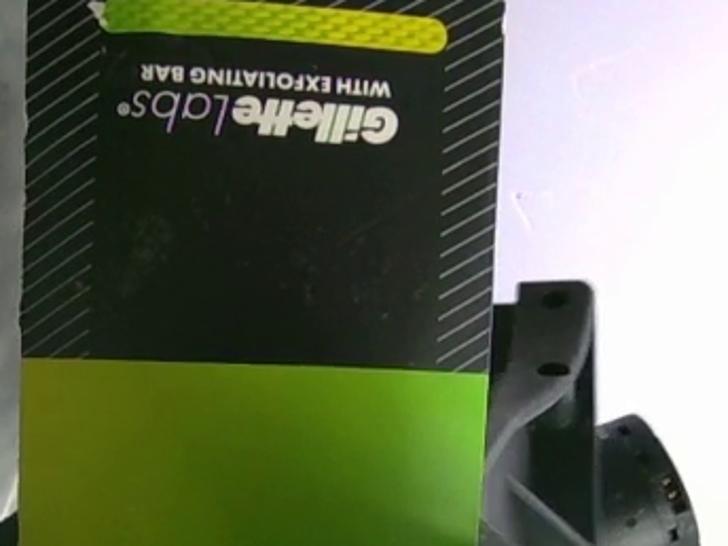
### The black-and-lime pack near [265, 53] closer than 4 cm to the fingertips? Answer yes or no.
No

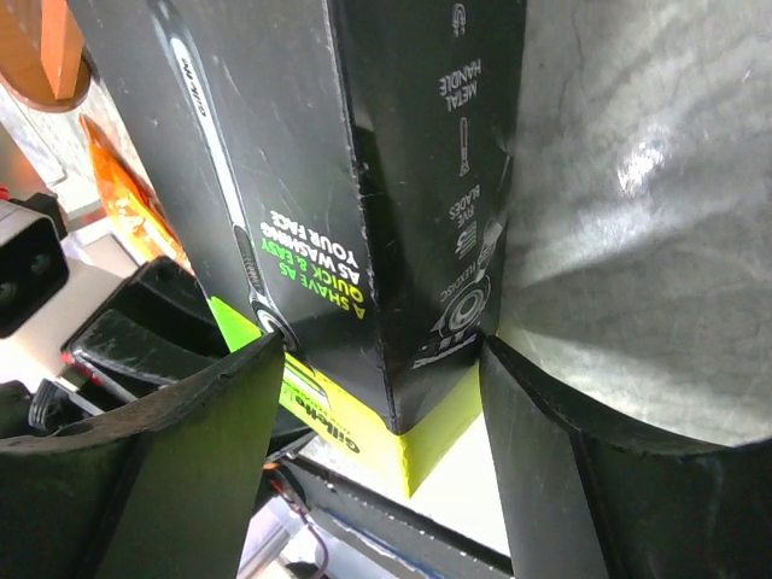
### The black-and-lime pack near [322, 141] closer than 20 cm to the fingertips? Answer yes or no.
Yes

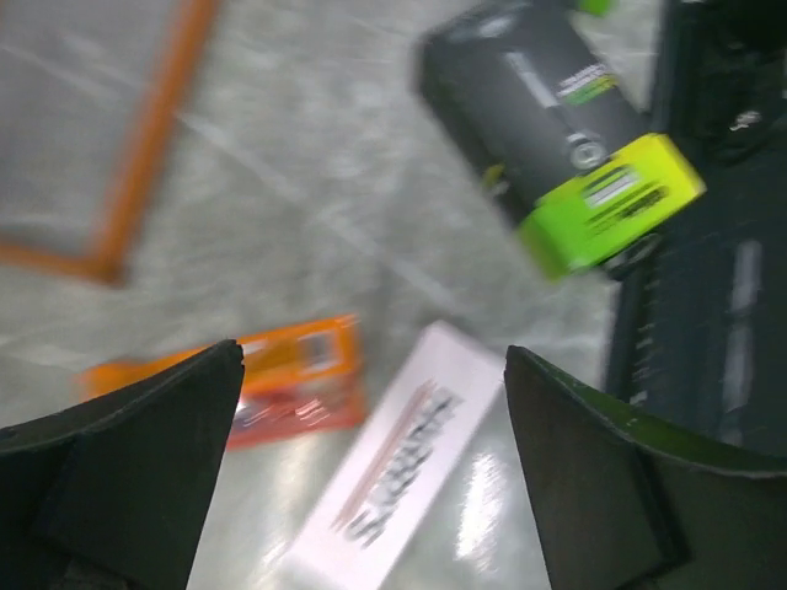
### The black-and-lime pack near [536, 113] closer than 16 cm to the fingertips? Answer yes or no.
No

